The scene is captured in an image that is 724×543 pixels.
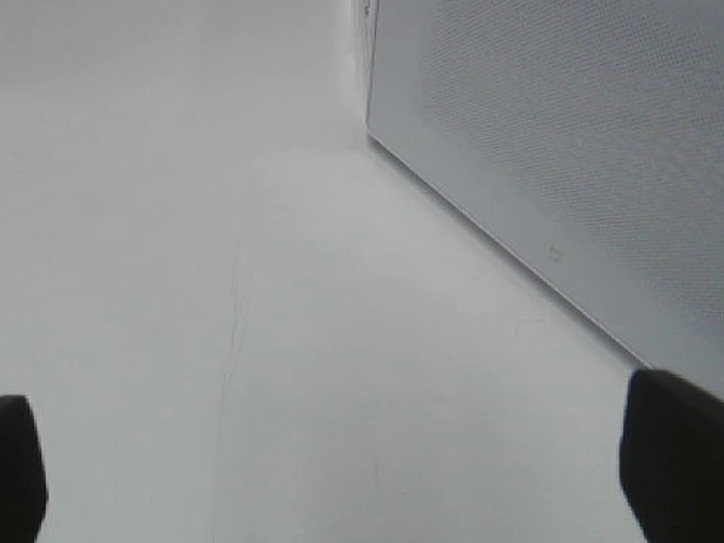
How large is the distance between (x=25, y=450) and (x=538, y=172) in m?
0.35

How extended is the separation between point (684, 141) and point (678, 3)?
0.197 feet

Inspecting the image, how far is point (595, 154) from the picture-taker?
37.6 cm

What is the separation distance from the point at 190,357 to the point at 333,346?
0.277 feet

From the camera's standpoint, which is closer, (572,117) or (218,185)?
(572,117)

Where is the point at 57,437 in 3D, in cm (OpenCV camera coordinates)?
(-16.3, 8.8, 38.9)

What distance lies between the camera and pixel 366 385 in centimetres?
42.0

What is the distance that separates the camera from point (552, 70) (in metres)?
0.37

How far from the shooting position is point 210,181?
20.45 inches

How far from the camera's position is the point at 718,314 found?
360mm

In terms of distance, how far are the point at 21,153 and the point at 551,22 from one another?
0.38 m

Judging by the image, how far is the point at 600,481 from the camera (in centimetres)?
39.2

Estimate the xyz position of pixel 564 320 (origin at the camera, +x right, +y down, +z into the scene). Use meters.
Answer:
(0.125, 0.030, 0.458)

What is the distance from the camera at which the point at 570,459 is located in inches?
15.68

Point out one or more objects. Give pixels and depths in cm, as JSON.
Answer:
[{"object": "white meshed panel", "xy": [604, 157], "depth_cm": 37.2}]

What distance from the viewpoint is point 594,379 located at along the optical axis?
1.416 feet

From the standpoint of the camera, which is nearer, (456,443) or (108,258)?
(456,443)

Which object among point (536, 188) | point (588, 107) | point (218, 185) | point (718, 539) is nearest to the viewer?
point (718, 539)
